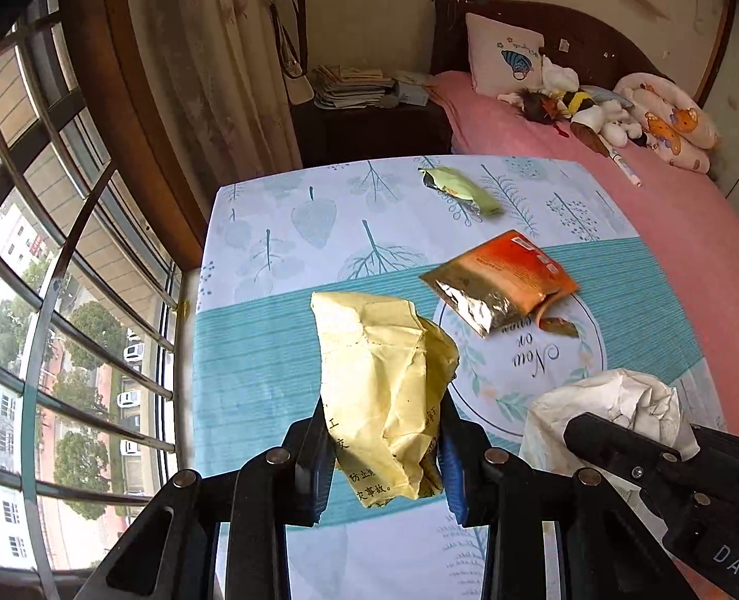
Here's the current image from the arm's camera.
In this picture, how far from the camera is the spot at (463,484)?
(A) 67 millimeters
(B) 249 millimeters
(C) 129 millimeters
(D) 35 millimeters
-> A
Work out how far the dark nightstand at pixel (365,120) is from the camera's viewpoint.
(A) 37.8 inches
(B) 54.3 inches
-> A
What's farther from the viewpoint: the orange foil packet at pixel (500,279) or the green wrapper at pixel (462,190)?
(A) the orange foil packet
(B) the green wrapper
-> B
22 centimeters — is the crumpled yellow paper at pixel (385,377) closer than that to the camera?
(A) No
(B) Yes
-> B
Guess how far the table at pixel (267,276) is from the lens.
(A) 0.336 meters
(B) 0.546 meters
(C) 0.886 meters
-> A
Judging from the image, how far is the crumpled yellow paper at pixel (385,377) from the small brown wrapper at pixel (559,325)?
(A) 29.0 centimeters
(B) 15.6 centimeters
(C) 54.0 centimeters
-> A
